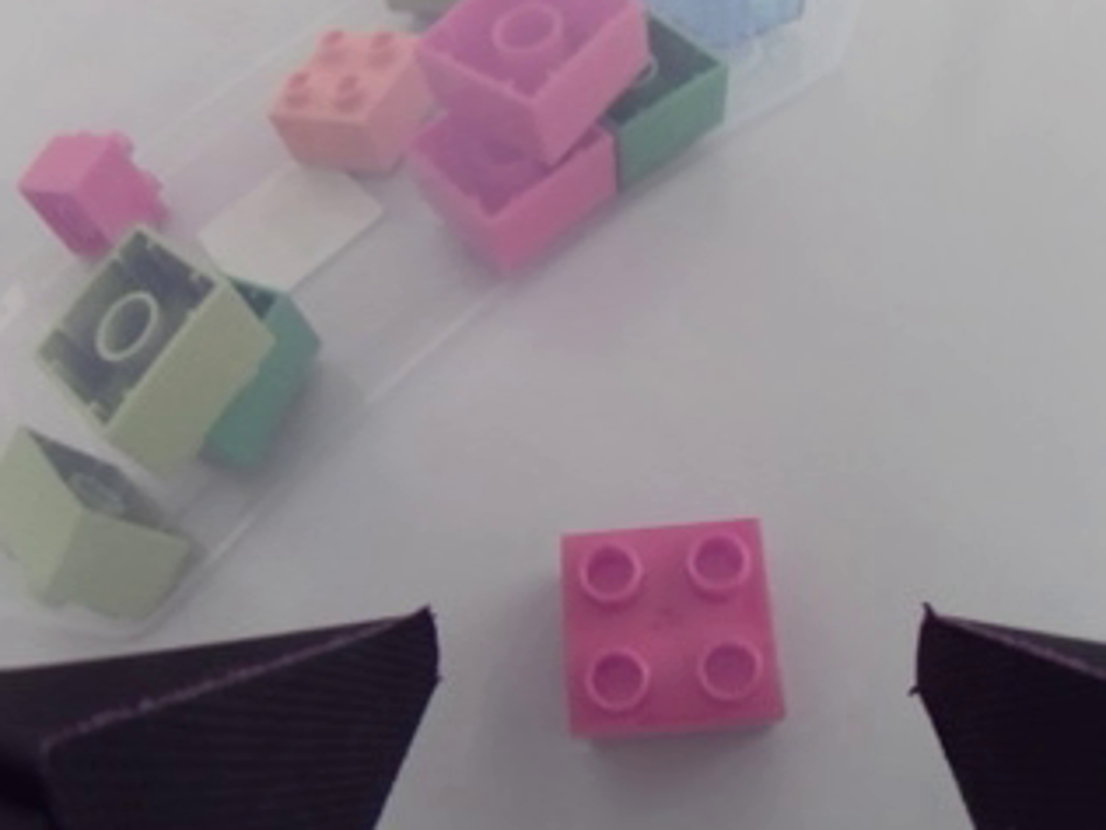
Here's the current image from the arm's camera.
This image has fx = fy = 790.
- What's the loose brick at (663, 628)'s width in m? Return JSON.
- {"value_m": 0.03}
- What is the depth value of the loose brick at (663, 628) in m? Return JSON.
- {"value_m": 0.11}
